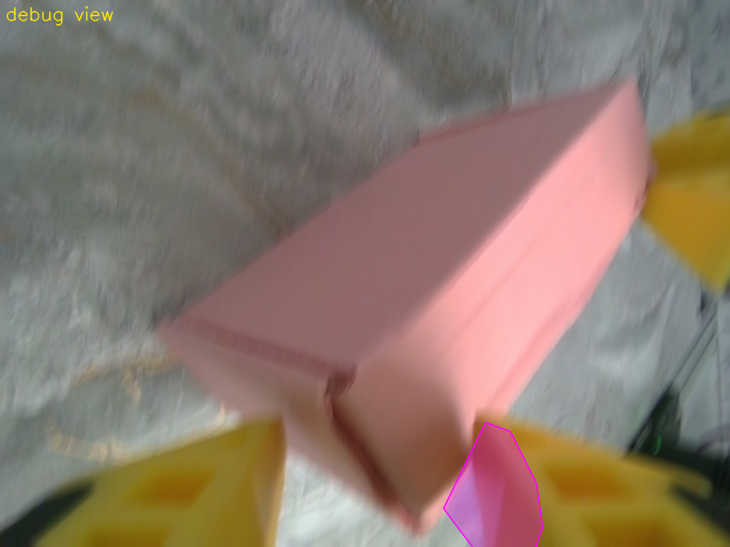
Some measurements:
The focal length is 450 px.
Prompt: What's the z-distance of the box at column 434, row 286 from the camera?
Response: Roughly 9.2 cm.

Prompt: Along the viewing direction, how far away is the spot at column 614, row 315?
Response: The camera is 40.6 cm from the spot at column 614, row 315.

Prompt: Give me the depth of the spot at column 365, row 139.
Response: The camera is 20.6 cm from the spot at column 365, row 139.

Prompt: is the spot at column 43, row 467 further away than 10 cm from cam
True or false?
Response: true

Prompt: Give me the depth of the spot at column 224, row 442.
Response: About 7.8 cm.

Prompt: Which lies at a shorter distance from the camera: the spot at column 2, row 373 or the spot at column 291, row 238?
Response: I'd say the spot at column 2, row 373.

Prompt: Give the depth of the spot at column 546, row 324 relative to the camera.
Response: Around 11.6 cm.

